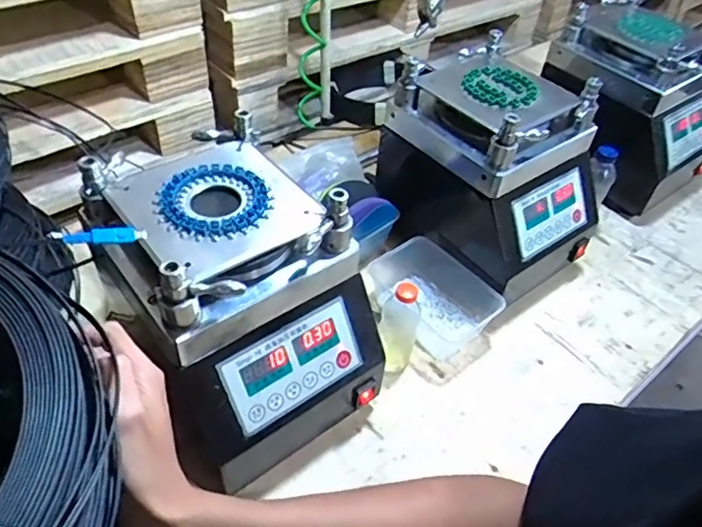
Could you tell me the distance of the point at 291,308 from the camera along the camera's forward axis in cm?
56.2

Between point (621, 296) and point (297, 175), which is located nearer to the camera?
point (297, 175)

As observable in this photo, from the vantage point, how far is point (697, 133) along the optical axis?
108.8 cm

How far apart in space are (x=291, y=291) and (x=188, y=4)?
0.671 metres

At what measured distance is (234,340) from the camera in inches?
20.79

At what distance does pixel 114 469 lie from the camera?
32.4cm

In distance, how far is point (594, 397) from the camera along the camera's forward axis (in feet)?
2.573

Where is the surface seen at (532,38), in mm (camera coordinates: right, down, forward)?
(602, -747, 1837)

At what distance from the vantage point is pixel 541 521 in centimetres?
35.7

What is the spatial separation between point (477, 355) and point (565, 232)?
232mm

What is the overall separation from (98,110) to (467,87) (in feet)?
2.170

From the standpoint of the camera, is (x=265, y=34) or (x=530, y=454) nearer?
(x=530, y=454)

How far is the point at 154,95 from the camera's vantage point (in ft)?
3.353

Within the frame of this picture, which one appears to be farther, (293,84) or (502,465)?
(293,84)

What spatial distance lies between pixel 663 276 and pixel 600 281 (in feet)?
0.442

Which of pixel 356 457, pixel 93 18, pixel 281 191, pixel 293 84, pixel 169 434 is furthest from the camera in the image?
pixel 293 84

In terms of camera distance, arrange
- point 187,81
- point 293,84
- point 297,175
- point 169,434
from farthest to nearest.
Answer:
point 293,84, point 187,81, point 297,175, point 169,434

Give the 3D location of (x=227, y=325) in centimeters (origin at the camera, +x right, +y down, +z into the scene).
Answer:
(-11.4, 5.7, 51.2)

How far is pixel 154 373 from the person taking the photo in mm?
389

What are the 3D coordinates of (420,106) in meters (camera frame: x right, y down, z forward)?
(0.103, -0.232, 0.817)

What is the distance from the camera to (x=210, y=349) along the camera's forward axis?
51.6cm

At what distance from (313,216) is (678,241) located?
847 mm

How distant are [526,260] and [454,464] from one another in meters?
0.303
